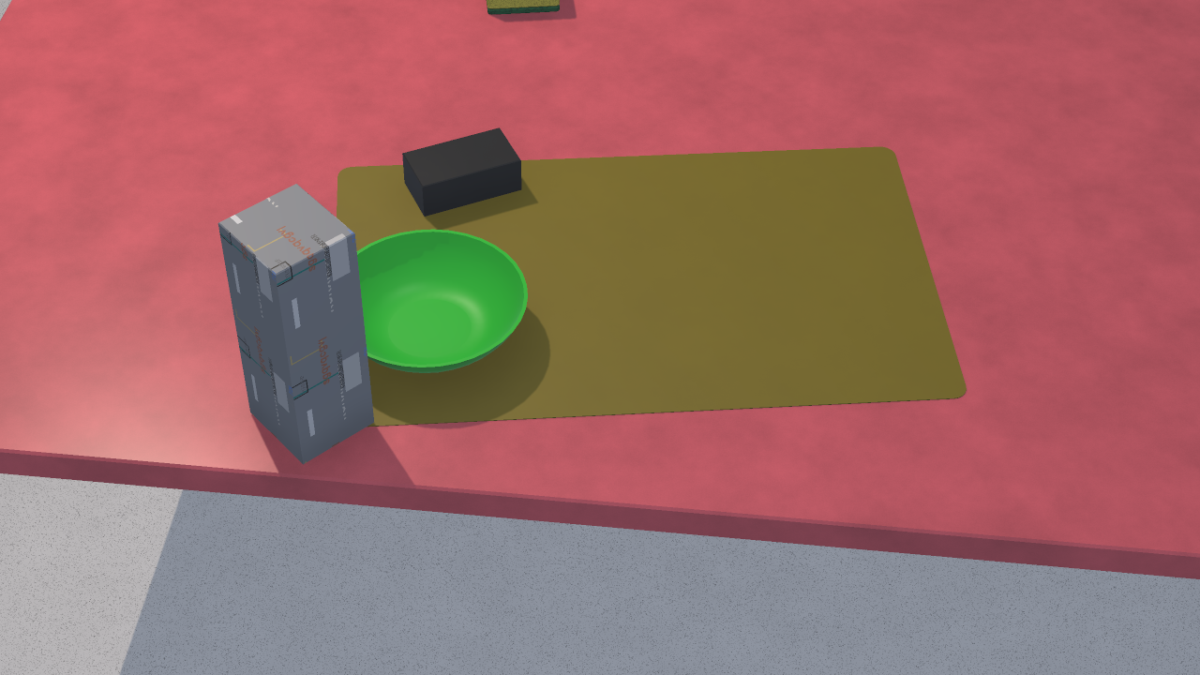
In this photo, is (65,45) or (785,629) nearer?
(65,45)

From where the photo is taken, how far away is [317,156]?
1.661 meters

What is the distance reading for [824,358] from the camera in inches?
58.60

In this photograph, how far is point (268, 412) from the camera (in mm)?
1402

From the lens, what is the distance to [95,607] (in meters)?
2.130

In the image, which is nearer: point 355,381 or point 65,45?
point 355,381

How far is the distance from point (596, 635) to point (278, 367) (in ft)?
2.846

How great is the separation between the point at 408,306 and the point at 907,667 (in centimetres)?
86.0

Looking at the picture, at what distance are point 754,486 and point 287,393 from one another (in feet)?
1.163

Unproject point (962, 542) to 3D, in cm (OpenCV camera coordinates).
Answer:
(26.8, 15.2, 136.8)

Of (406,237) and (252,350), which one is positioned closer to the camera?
(252,350)

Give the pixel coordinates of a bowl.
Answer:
[437, 299]

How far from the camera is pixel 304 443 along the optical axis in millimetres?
1385

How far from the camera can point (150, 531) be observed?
221.1 centimetres

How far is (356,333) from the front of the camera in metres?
1.355

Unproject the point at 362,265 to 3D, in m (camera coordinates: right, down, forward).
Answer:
(-0.194, -0.059, 1.512)

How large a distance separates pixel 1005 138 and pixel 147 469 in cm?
82.3

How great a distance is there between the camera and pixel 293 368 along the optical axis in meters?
1.329
